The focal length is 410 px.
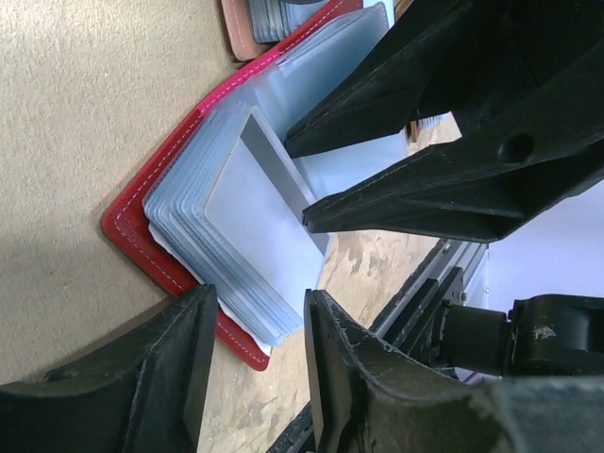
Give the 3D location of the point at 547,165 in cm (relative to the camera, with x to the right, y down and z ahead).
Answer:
(7.9, -1.9, 13.4)

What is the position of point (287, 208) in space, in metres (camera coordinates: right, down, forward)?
(-0.007, -0.008, 0.177)

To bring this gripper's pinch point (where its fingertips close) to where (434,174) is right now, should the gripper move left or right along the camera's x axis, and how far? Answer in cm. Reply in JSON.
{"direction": "right", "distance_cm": 5.8}

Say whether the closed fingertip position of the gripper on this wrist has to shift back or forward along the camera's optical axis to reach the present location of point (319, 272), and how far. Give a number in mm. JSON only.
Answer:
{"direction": "forward", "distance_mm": 56}

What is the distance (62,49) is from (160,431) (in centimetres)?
10.4

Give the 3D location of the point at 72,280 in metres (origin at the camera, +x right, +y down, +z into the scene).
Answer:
(-0.069, 0.016, 0.117)

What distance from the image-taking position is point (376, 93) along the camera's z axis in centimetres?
15.7

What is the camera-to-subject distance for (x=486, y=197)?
149 millimetres

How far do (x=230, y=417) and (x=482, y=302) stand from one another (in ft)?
1.946

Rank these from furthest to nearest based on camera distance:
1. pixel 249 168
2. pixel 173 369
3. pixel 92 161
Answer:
pixel 249 168
pixel 92 161
pixel 173 369

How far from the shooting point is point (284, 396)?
0.220 metres

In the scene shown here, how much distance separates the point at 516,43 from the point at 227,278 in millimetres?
130

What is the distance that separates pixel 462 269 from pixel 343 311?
0.431 metres

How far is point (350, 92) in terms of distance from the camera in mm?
157

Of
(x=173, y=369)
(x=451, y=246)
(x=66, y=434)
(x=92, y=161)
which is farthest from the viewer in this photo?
(x=451, y=246)

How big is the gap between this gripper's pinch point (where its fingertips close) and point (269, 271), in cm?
2.0

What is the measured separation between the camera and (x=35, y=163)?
0.107m

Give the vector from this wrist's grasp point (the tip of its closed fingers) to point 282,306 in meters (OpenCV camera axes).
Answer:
(0.007, 0.009, 0.027)

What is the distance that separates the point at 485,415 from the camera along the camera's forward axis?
0.035 m

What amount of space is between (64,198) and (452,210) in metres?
0.139

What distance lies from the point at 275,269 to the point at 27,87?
0.347 ft

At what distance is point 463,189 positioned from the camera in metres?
0.148

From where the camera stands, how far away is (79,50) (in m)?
0.114

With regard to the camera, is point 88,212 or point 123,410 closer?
point 123,410

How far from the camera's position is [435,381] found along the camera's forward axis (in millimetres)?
68

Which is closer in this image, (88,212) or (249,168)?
(88,212)

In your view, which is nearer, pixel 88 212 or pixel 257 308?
pixel 88 212
